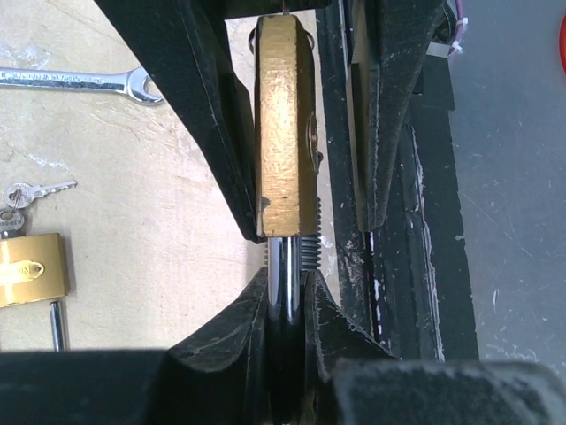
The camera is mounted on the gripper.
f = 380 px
Would turning the camera left swing it away from or toward the brass padlock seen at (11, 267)?
=> toward
Does dragging the brass padlock leftward take it away from the middle of the image?
=> yes
Moving the small key seen at (33, 192) away from the photo's centre by pulling: which side is the puller on, left or right?
=> left
